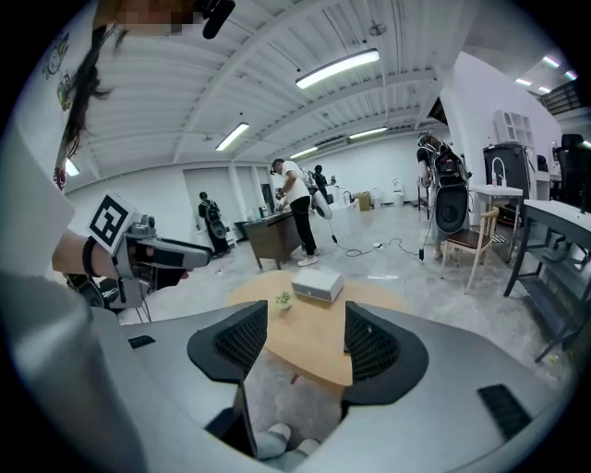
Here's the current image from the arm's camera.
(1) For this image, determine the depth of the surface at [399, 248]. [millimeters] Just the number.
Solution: 1782
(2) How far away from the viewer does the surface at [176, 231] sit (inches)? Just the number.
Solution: 115.0
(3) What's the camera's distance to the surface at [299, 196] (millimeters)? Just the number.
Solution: 1709
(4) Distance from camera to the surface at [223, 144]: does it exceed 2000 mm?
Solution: yes
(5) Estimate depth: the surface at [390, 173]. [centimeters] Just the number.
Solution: 444.1
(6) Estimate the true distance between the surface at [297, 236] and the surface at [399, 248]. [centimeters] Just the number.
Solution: 161.5
